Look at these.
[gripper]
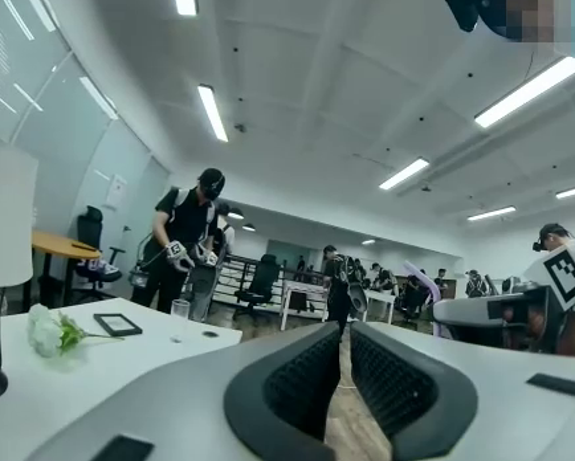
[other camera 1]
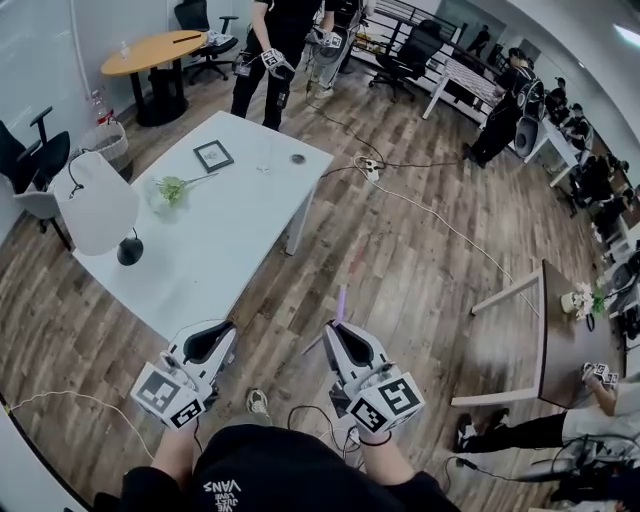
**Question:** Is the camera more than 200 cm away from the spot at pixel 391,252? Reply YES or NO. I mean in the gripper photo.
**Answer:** YES

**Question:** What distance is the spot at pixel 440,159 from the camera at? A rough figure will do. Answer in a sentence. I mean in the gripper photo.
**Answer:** The spot at pixel 440,159 lies at roughly 311 cm from the camera.

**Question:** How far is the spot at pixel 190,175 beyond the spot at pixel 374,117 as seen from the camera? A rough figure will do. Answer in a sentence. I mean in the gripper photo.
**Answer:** Along the optical axis, the spot at pixel 190,175 is offset behind the spot at pixel 374,117 by 139 cm.

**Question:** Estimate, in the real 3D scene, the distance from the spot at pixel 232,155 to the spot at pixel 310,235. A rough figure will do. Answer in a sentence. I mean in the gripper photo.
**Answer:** The spot at pixel 232,155 and the spot at pixel 310,235 sit about 313 cm from each other.

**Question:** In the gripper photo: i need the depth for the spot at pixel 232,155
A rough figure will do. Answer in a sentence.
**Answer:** The distance between the lens and the spot at pixel 232,155 is 454 cm.

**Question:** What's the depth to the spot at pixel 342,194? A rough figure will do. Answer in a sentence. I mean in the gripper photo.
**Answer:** The camera sees the spot at pixel 342,194 at a depth of 469 cm.

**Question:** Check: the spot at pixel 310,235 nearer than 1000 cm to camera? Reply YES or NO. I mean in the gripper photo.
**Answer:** YES

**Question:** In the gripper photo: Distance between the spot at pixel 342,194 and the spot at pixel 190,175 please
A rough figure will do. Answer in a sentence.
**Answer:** From the spot at pixel 342,194 to the spot at pixel 190,175 it is 353 cm.

